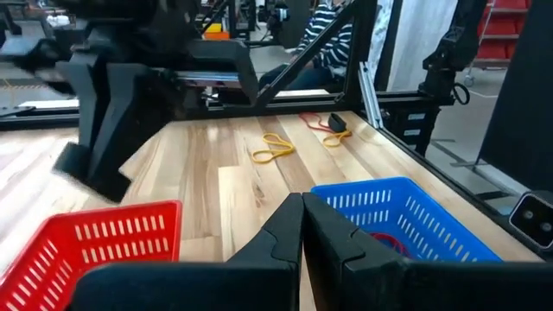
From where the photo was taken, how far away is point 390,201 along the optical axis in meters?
0.306

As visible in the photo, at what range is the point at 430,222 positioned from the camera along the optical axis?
0.876ft

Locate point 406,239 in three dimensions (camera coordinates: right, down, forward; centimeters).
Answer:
(13.5, 8.6, 29.3)

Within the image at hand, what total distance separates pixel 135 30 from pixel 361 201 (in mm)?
253

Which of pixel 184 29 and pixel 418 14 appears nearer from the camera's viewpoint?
pixel 184 29

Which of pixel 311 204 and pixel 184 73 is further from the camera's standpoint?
pixel 184 73

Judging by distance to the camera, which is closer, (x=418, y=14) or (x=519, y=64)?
(x=519, y=64)

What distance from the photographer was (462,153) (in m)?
2.285

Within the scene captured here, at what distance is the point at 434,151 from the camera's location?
2.310 meters

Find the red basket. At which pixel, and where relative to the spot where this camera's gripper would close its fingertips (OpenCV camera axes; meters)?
(85, 247), offset (-0.184, 0.062, 0.141)

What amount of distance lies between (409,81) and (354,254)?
112.78 inches

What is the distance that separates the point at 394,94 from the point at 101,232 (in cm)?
68.5

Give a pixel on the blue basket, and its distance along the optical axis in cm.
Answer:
(405, 216), 29.9 cm

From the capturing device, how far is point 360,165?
43.9 cm

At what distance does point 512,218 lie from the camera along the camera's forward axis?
306 millimetres

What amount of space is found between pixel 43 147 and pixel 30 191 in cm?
14.4

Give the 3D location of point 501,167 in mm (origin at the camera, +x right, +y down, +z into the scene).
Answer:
(1597, 65, 1982)

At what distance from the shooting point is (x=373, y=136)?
536 mm

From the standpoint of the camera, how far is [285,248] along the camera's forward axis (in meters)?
0.063
